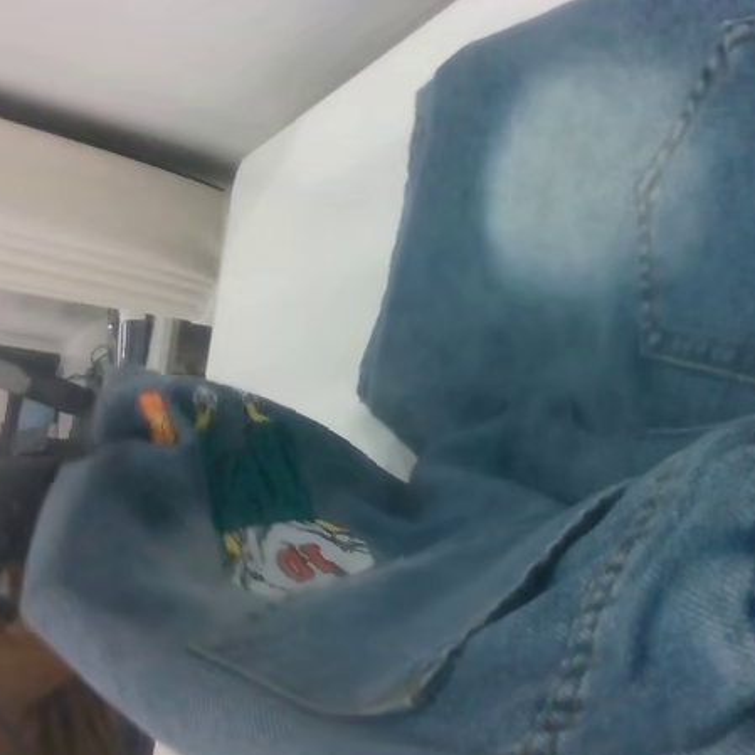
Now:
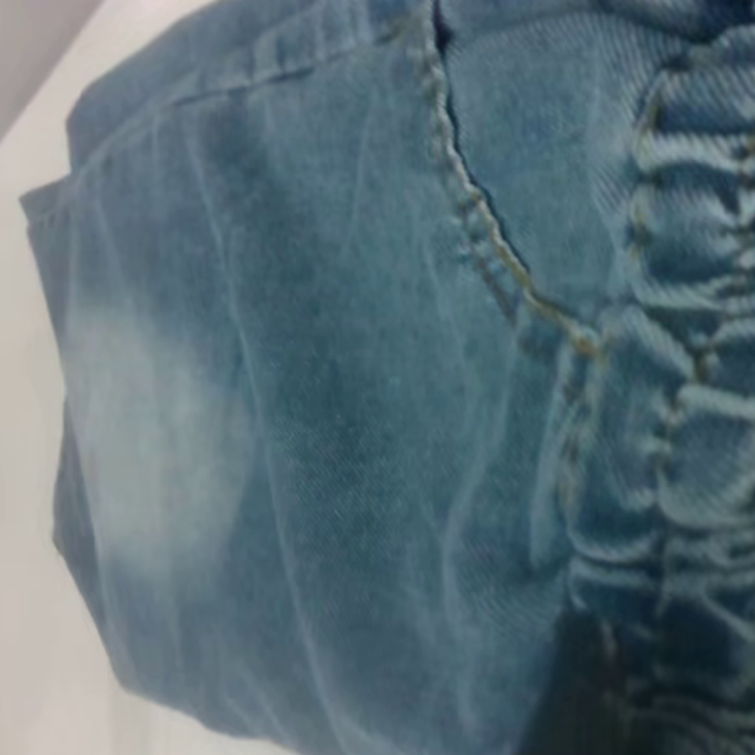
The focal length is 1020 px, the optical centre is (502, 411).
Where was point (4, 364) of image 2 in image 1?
[273, 290]
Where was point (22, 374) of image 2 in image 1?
[295, 297]
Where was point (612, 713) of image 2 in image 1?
on the gripper
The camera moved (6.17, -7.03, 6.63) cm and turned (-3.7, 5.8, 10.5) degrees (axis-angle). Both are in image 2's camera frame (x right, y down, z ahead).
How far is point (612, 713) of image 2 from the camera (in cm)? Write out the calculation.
In image 1: it moves with the camera, so can't triangulate
Estimated depth ≈ 9.8 cm
